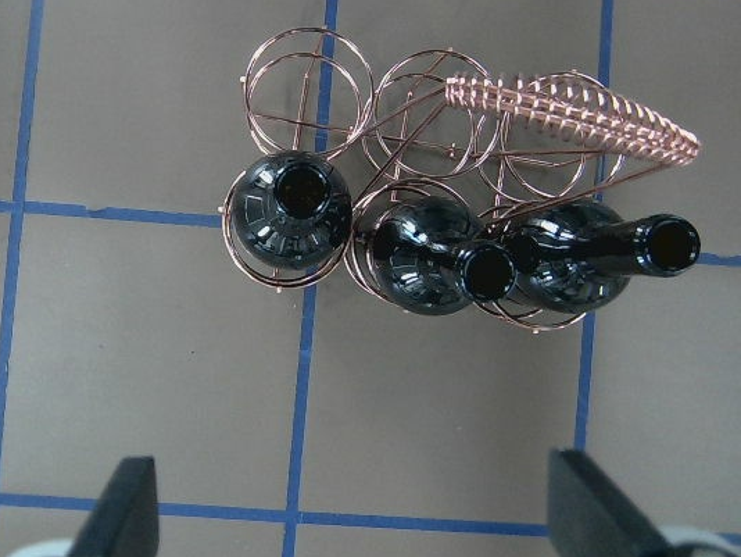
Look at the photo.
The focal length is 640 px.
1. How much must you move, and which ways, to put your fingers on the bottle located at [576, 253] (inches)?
The move is 5.5 inches right, 1.1 inches up and 7.7 inches forward.
